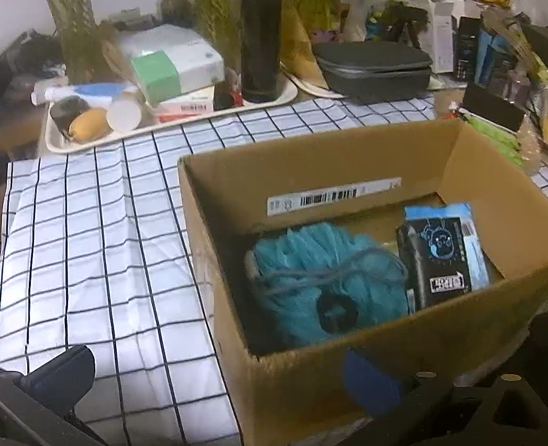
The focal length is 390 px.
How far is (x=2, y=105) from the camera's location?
0.768 metres

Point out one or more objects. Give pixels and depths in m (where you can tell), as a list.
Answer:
- checked tablecloth [97, 247]: 0.412 m
- black packet [440, 252]: 0.269 m
- teal mesh bath sponge [322, 278]
- open cardboard box [327, 152]: 0.298 m

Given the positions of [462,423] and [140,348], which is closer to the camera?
[462,423]

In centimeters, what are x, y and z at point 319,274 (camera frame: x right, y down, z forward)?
(2.9, 3.2, 24.4)

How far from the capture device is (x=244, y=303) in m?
0.263

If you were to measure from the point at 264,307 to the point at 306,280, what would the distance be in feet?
0.106

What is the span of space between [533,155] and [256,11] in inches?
20.92

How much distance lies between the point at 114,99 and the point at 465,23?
69.2cm

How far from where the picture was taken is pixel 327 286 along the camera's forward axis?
24.4cm

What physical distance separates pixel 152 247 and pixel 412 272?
0.911 feet

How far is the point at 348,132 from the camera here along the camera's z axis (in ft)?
0.963

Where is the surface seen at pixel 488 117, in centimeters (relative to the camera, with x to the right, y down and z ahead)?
(39.9, -20.0, 62.2)

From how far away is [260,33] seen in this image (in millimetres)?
560

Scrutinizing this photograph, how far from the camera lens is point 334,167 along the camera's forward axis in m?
0.308

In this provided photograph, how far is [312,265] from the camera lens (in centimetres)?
25.4

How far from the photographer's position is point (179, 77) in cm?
56.0

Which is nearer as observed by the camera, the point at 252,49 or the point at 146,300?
the point at 146,300
